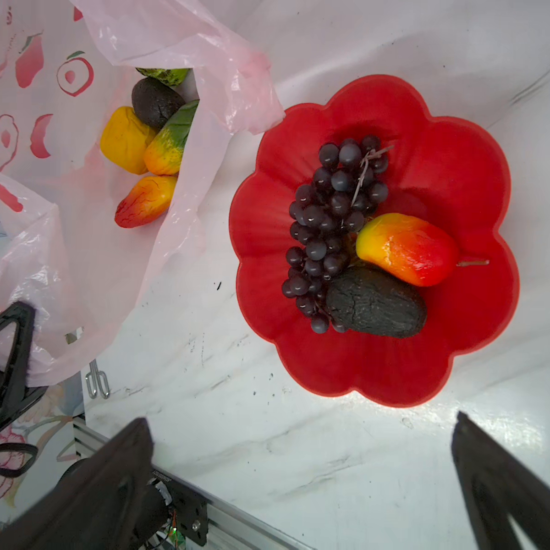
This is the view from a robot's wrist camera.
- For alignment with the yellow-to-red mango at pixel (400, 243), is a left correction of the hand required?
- nope
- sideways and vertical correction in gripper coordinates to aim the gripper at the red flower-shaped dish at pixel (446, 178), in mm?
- 118 mm to the right, 34 mm up
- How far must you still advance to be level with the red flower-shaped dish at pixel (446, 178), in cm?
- 18 cm
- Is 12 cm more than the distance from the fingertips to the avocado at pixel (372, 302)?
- nope
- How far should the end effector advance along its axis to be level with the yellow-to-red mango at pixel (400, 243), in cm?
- 15 cm
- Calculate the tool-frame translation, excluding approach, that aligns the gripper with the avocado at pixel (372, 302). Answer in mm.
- 63 mm to the right, 53 mm down
